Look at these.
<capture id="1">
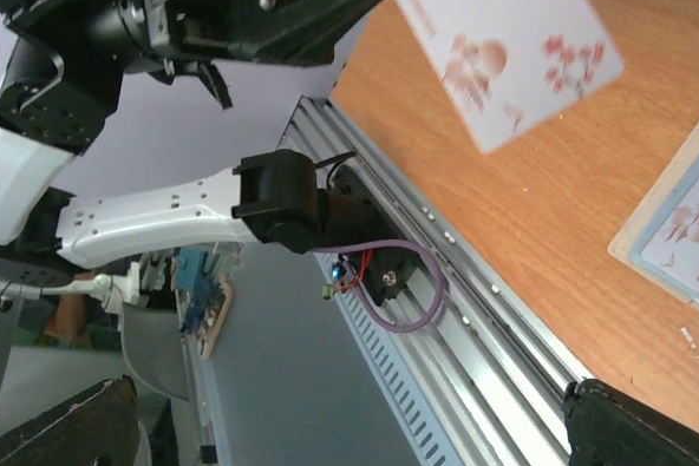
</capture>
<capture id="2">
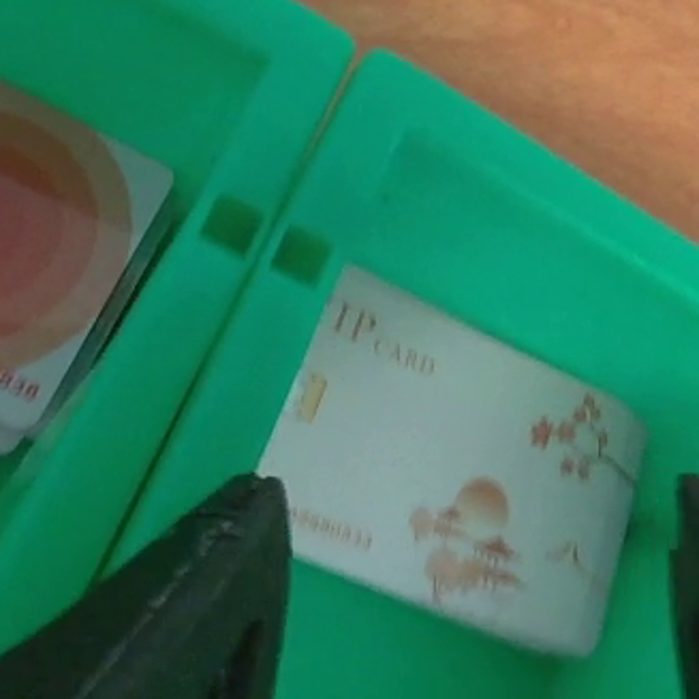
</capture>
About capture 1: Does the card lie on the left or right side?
right
